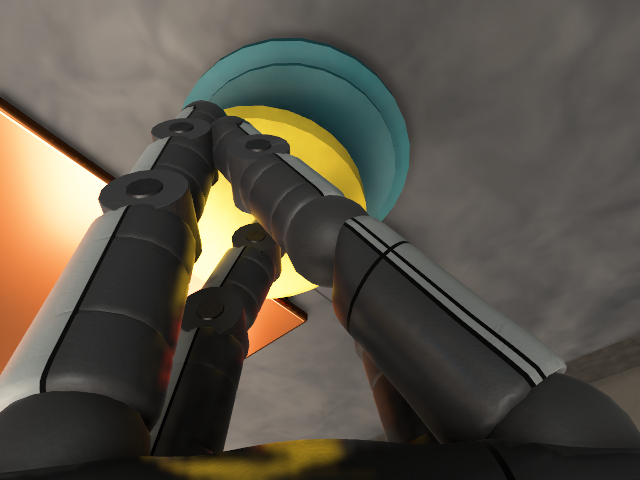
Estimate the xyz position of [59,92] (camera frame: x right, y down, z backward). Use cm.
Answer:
(-12.0, -6.8, -17.6)

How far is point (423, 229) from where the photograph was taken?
224 millimetres

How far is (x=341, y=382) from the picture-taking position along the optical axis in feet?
1.067

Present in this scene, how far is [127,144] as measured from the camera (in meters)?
0.192

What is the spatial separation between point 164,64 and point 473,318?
17.1 centimetres

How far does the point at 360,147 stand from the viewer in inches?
7.07

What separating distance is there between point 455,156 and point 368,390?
223 mm

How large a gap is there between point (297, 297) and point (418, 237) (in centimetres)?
9.0

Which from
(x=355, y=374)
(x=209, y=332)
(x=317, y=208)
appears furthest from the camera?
(x=355, y=374)

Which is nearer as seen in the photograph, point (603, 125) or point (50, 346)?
point (50, 346)

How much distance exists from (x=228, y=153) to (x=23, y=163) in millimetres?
157

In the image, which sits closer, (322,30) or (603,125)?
(322,30)

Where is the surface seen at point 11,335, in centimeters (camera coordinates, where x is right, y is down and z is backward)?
(-22.1, 6.9, -27.5)

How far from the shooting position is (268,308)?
0.256 m

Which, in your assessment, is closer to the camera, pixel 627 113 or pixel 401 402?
pixel 401 402

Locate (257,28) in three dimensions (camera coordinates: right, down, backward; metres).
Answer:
(-0.026, -0.088, -0.160)

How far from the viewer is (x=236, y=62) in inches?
6.36

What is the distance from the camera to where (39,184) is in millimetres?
197

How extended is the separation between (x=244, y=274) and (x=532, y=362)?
0.083m

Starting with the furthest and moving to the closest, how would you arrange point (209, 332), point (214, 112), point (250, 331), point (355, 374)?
point (355, 374)
point (250, 331)
point (214, 112)
point (209, 332)

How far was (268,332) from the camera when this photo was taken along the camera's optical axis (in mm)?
271

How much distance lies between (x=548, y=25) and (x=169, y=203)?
17.0cm

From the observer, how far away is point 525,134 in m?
0.188
